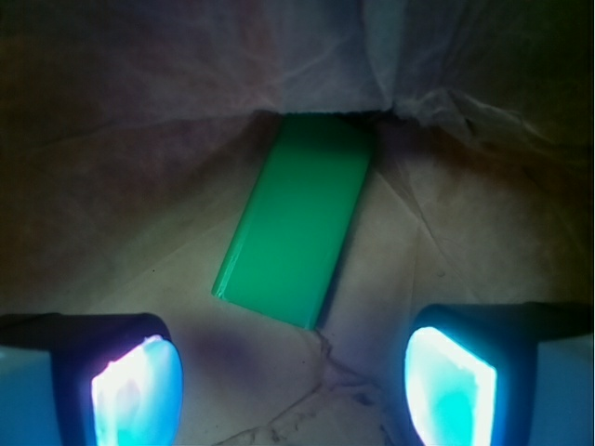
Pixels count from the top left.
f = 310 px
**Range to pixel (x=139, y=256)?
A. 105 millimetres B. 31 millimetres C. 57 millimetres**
A. 105 millimetres

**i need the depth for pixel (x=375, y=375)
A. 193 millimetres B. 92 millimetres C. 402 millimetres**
B. 92 millimetres

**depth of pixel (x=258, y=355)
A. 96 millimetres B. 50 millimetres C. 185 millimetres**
A. 96 millimetres

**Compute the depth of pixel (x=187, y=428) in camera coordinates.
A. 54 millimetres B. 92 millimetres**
B. 92 millimetres

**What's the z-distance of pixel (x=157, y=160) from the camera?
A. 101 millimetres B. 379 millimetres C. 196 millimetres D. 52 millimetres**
A. 101 millimetres

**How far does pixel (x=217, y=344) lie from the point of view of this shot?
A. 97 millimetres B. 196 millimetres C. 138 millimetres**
A. 97 millimetres

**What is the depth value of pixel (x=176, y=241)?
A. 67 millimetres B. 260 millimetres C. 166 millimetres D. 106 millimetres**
D. 106 millimetres

